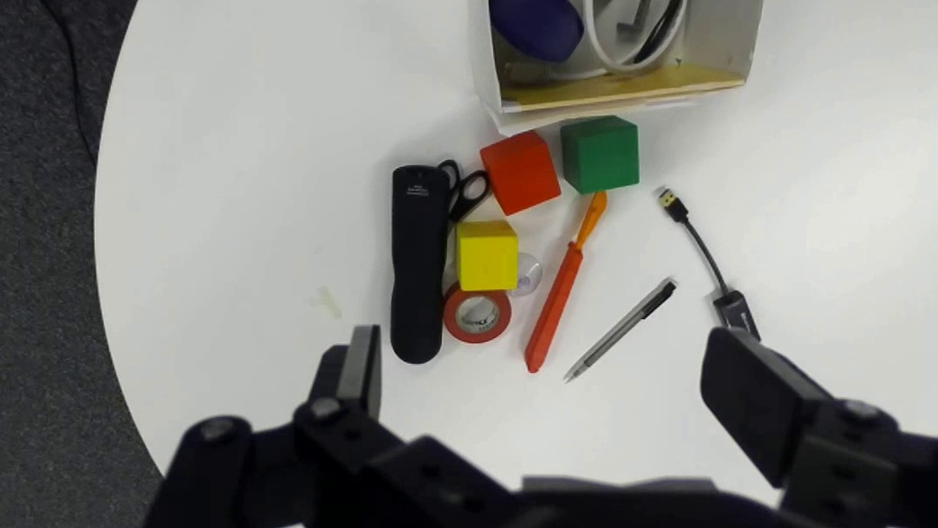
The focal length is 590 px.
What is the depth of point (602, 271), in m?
0.577
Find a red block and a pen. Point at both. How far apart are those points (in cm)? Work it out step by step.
Red block: pixel (518, 156), depth ~ 47.6 cm
Pen: pixel (664, 289), depth ~ 58.5 cm
Gap across the image ~ 19.5 cm
Depth gap = 58.5 - 47.6 = 10.9 cm
Total distance = sqrt(gap across the image**2 + depth gap**2) = sqrt(19.5**2 + 10.9**2) = 22.3 cm
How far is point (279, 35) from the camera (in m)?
0.475
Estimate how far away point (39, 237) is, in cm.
129.9
